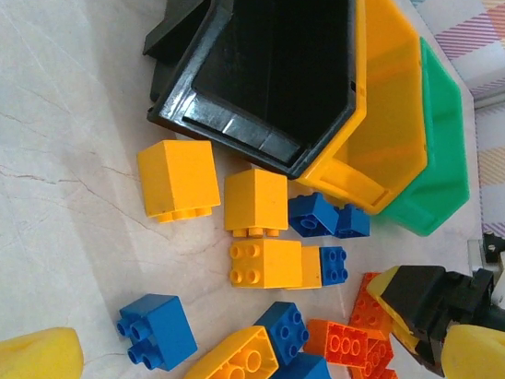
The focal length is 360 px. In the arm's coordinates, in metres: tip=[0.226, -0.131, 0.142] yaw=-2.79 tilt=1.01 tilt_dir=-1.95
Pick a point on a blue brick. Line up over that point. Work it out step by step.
Blue brick: pixel (154, 322)
Spot straight below the gripper: (75, 321)
Gap right in the picture: about 0.025 m
Gap up in the picture: about -0.001 m
Picture right, in the arm's axes = (cos(yaw), sin(yaw)) = (cos(-2.79), sin(-2.79)) = (-0.939, -0.344)
Picture up, in the arm's axes = (-sin(yaw), cos(yaw)) = (0.344, -0.939)
Move = gap right * picture right + gap up * picture up = 0.025 * (-0.939, -0.344) + (-0.001) * (0.344, -0.939) = (-0.024, -0.008) m
Target = tip + move = (0.226, -0.131) + (-0.024, -0.008) = (0.202, -0.139) m
Distance to move = sqrt((-0.024)^2 + (-0.008)^2) = 0.025 m
Lined up before moving (within 0.02 m)? 0.025 >= 0.02, so no
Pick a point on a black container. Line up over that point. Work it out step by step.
Black container: pixel (254, 77)
Spot straight below the gripper: (75, 321)
Gap right in the picture: about 0.116 m
Gap up in the picture: about 0.180 m
Picture right, in the arm's axes = (cos(yaw), sin(yaw)) = (cos(-2.79), sin(-2.79)) = (-0.939, -0.344)
Picture up, in the arm's axes = (-sin(yaw), cos(yaw)) = (0.344, -0.939)
Move = gap right * picture right + gap up * picture up = 0.116 * (-0.939, -0.344) + 0.180 * (0.344, -0.939) = (-0.047, -0.209) m
Target = tip + move = (0.226, -0.131) + (-0.047, -0.209) = (0.179, -0.340) m
Distance to move = sqrt((-0.047)^2 + (-0.209)^2) = 0.214 m
Lined up before moving (within 0.02 m)? 0.214 >= 0.02, so no
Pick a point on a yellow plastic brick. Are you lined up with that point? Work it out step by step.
Yellow plastic brick: pixel (229, 373)
Spot straight below the gripper: (75, 321)
Gap right in the picture: about 0.082 m
Gap up in the picture: about -0.034 m
Picture right, in the arm's axes = (cos(yaw), sin(yaw)) = (cos(-2.79), sin(-2.79)) = (-0.939, -0.344)
Picture up, in the arm's axes = (-sin(yaw), cos(yaw)) = (0.344, -0.939)
Move = gap right * picture right + gap up * picture up = 0.082 * (-0.939, -0.344) + (-0.034) * (0.344, -0.939) = (-0.089, 0.004) m
Target = tip + move = (0.226, -0.131) + (-0.089, 0.004) = (0.137, -0.127) m
Distance to move = sqrt((-0.089)^2 + 0.004^2) = 0.089 m
Lined up (within 0.02 m)? 0.089 >= 0.02, so no
